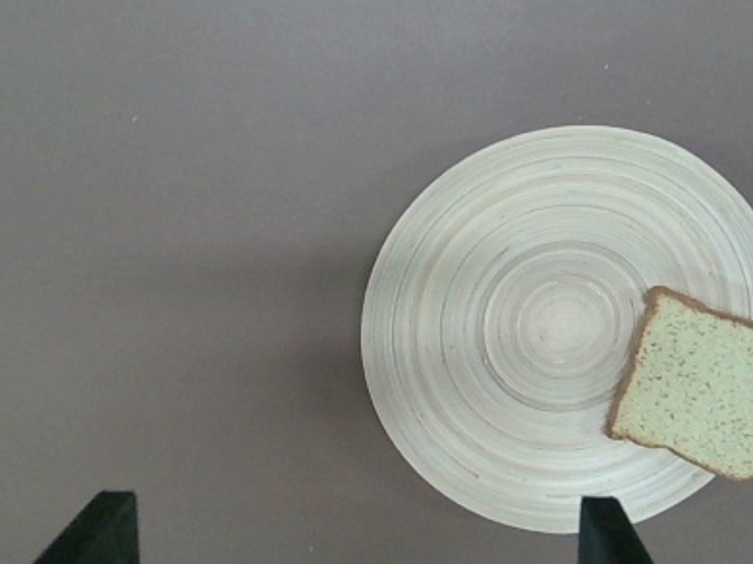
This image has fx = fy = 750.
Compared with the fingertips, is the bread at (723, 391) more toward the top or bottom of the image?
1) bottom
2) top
2)
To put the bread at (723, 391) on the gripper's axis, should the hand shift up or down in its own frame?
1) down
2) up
1)
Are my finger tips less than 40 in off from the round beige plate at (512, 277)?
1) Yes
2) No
1)
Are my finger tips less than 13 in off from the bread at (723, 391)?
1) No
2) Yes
1)
